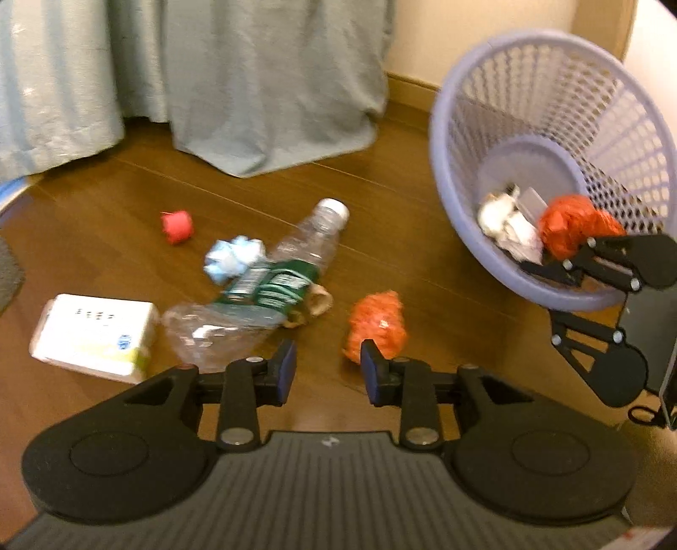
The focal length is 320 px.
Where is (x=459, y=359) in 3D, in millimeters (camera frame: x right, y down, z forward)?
(116, 79, 259)

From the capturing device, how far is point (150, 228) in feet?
1.120

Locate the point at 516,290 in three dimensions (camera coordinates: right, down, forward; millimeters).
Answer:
(134, 13, 199)

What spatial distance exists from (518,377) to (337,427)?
0.176m

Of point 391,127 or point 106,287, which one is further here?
point 391,127

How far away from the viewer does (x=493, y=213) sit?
0.876 feet

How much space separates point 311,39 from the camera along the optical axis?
1.153 ft

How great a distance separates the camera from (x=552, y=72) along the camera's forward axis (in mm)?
207

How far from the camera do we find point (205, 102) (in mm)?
398

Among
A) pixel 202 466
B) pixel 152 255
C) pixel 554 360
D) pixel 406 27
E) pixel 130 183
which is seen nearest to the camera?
pixel 202 466

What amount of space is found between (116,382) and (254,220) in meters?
0.233

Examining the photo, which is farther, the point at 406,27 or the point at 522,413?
the point at 406,27

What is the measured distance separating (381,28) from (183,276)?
1.428ft

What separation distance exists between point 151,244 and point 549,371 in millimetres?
453

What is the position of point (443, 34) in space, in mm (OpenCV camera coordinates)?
(269, -563, 558)

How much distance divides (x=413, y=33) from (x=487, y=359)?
0.739 meters

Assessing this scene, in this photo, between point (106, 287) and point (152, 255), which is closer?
point (106, 287)

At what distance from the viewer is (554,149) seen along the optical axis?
302 mm

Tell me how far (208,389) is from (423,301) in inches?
9.73

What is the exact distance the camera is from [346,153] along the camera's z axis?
0.489m

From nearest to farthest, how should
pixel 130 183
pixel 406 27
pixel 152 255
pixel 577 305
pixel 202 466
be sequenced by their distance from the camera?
1. pixel 202 466
2. pixel 577 305
3. pixel 152 255
4. pixel 130 183
5. pixel 406 27

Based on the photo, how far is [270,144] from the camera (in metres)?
0.425

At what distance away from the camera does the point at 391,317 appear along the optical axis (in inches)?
9.13
